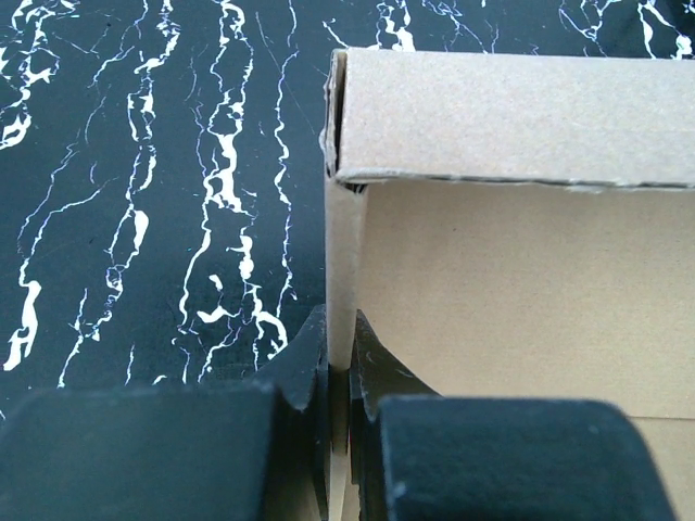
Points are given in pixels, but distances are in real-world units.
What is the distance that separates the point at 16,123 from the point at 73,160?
57 mm

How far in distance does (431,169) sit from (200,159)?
0.245 metres

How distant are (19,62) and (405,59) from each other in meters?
0.355

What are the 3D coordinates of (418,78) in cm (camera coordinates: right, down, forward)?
(1.6, -4.2, 9.5)

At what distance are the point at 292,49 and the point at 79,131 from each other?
0.541 feet

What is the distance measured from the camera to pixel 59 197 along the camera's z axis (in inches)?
10.78

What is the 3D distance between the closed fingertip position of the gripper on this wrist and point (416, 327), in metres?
0.043

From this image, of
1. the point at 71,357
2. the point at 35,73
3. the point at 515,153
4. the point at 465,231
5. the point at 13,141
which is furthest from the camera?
the point at 35,73

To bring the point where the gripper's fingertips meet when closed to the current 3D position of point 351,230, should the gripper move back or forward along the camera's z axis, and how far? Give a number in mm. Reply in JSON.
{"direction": "back", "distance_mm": 68}

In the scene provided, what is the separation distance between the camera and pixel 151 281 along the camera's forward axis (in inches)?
9.94

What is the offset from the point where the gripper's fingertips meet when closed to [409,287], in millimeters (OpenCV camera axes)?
(26, -10, 18)

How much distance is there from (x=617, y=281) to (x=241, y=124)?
247 millimetres

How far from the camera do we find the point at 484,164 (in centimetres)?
7.8

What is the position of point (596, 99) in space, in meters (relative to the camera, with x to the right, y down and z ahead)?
(0.055, -0.037, 0.093)

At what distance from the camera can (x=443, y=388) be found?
0.201 m

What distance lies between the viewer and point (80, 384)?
0.752ft

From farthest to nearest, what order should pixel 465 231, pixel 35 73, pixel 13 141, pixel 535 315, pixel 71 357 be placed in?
pixel 35 73
pixel 13 141
pixel 71 357
pixel 535 315
pixel 465 231

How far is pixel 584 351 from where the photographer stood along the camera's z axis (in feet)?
0.625

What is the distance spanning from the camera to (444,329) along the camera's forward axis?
0.591ft

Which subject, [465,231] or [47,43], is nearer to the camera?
[465,231]

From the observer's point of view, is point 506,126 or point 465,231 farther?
point 465,231

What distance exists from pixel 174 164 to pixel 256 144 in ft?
0.186

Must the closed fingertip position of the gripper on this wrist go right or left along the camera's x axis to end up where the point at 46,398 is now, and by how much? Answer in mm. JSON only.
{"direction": "left", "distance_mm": 23}

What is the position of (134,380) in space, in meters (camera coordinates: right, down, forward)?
(-0.118, 0.064, 0.231)

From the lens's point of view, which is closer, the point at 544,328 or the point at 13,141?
the point at 544,328

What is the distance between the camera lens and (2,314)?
0.244m

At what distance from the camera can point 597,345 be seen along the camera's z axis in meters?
0.189
